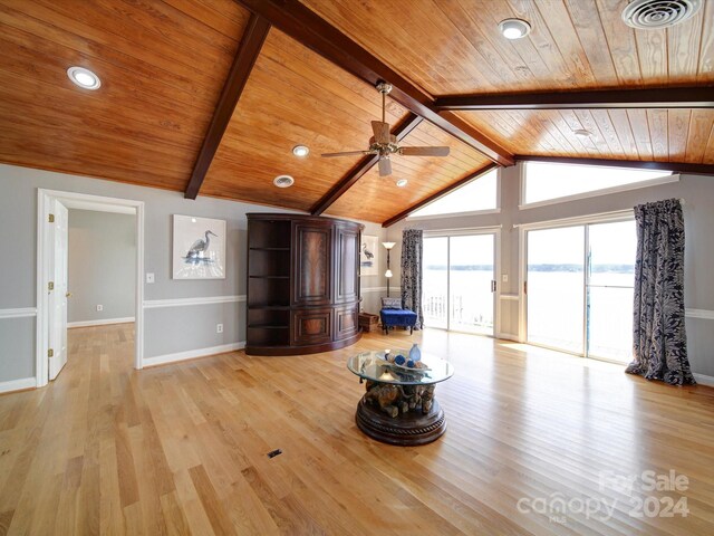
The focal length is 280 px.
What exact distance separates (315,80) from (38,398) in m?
4.18

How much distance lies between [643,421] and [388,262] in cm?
498

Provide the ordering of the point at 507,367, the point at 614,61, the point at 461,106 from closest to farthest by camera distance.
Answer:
the point at 614,61
the point at 461,106
the point at 507,367

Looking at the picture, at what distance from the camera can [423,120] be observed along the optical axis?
346 cm

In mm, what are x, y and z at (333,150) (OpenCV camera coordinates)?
(-323, -1586, 3840)

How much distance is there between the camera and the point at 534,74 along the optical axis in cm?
236

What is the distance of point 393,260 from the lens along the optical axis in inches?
275

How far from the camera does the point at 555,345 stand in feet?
15.4

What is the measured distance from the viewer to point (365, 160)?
4238mm

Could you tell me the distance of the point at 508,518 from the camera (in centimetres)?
154

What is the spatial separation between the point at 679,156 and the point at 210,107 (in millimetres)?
5118

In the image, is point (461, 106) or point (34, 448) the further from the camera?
point (461, 106)

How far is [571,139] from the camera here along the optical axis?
11.5 feet

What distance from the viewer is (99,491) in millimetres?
1697

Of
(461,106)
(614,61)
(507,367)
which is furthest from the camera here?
(507,367)

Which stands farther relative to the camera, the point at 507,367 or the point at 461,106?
the point at 507,367

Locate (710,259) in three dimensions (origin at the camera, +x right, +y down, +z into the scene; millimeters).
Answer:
(4076, -97, 3289)

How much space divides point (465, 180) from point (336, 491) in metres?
5.50

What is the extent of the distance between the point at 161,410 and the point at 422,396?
7.91 ft

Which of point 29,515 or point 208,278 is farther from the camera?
point 208,278

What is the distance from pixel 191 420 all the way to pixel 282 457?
1.03 meters

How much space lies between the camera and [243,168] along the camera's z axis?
384 centimetres

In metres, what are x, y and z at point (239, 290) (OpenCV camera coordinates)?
(-1.89, 0.37, 4.58)
